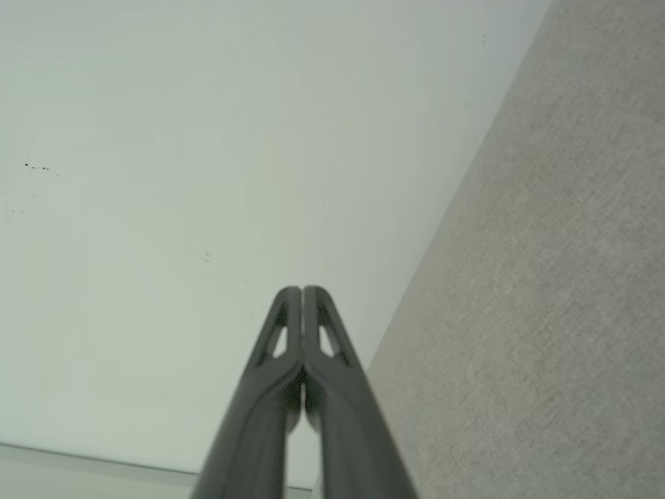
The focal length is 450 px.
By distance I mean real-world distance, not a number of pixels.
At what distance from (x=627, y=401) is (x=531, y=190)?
14.3 cm

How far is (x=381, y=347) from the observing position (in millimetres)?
496

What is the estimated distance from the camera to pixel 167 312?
0.69m

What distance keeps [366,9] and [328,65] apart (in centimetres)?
7.1

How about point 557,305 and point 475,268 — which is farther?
point 475,268

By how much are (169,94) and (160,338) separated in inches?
15.22

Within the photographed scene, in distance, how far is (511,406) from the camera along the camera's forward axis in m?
0.25

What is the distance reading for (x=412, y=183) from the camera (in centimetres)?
61.1

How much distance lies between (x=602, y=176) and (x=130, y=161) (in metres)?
0.55

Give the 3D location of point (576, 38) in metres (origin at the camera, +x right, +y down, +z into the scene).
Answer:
(0.148, -0.128, 0.282)

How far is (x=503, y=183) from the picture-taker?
12.67 inches

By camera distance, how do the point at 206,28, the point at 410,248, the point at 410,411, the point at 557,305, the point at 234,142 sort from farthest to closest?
the point at 410,248 > the point at 234,142 > the point at 206,28 > the point at 410,411 > the point at 557,305

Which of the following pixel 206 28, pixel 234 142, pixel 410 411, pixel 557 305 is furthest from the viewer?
pixel 234 142

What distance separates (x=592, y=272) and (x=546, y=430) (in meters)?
0.08

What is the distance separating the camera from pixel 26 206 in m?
0.58

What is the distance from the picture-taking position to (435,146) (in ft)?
1.92

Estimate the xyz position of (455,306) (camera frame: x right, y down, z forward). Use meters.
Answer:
(0.094, 0.044, 0.342)

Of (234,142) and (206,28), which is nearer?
(206,28)

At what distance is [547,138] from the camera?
28.3 cm

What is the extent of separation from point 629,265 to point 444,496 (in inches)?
7.36

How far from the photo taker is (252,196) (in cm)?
62.1

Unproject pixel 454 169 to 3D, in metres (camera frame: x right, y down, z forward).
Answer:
(0.160, -0.105, 0.600)

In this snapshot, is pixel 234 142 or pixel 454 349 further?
pixel 234 142
